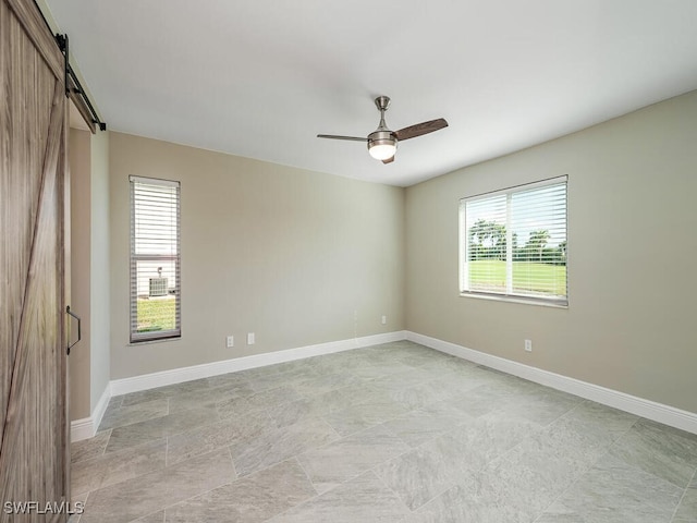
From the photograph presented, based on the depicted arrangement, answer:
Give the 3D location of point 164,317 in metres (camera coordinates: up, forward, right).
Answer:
(-0.62, 3.27, -2.04)

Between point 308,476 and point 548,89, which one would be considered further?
point 548,89

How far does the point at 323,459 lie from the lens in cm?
203

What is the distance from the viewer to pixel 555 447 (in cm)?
216

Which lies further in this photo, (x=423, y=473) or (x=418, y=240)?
(x=418, y=240)

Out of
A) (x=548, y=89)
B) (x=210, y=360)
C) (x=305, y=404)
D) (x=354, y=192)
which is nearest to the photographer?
(x=548, y=89)

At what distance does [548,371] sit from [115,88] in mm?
4825

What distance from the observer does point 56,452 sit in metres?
1.42

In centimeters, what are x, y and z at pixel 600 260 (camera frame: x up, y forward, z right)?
(1, 284, 243)

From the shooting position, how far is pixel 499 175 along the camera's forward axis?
12.2 feet

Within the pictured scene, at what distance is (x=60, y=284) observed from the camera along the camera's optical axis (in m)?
1.49

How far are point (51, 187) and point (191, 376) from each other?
2.62 m

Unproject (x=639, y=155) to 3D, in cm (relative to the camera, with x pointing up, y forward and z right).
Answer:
(94, 260, 257)

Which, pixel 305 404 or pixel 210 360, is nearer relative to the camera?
pixel 305 404

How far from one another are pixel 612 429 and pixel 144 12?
4.28m

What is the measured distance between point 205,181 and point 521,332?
414 cm

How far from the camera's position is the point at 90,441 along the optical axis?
7.24ft

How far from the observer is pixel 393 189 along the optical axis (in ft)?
16.8

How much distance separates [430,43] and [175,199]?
296cm

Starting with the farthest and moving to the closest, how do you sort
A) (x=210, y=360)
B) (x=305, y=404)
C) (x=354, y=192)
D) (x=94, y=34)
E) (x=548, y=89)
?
1. (x=354, y=192)
2. (x=210, y=360)
3. (x=305, y=404)
4. (x=548, y=89)
5. (x=94, y=34)

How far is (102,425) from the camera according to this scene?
2432 millimetres

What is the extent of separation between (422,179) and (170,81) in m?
3.54

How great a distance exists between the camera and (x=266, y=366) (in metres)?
3.81
